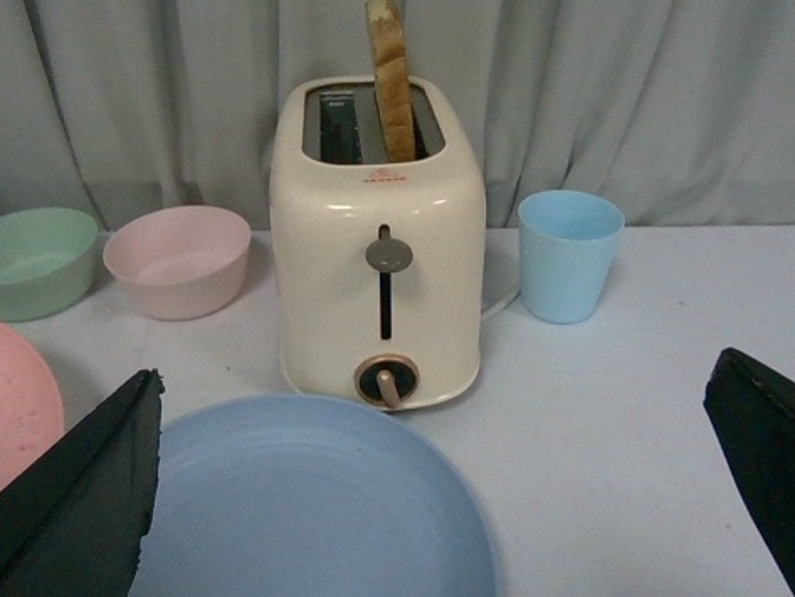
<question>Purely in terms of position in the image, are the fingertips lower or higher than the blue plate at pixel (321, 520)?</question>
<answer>higher</answer>
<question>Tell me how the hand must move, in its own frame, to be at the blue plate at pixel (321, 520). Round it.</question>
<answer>left by 3 cm, down by 25 cm and forward by 16 cm</answer>
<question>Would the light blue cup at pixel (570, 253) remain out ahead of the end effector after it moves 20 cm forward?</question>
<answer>yes</answer>
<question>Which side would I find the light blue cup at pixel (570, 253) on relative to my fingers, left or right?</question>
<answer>right</answer>
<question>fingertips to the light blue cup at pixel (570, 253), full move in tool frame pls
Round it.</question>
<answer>right by 14 cm, down by 18 cm and forward by 32 cm</answer>
